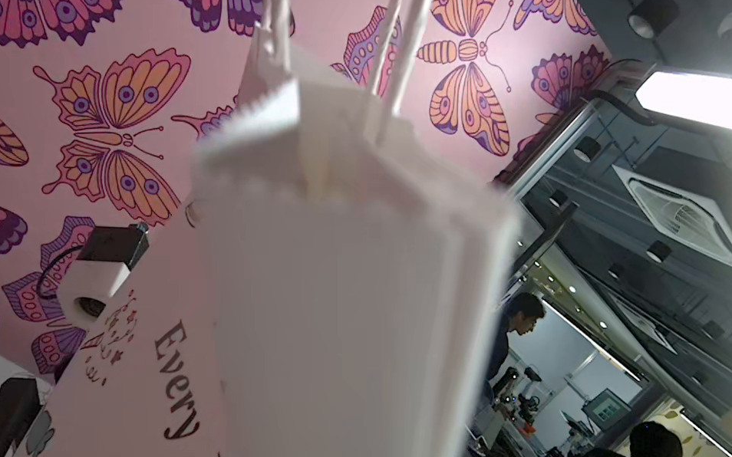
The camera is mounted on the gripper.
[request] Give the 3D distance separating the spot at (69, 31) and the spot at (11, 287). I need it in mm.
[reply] Approximately 339 millimetres.
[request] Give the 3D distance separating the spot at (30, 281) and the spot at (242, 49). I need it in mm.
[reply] Approximately 420 millimetres.
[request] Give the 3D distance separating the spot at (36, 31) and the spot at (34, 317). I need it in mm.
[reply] Approximately 368 millimetres.
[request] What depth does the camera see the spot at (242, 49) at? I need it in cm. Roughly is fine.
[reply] Approximately 66 centimetres.
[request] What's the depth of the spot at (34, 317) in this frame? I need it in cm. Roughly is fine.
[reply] Approximately 70 centimetres.
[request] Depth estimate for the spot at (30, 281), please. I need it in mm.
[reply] Approximately 679 millimetres.
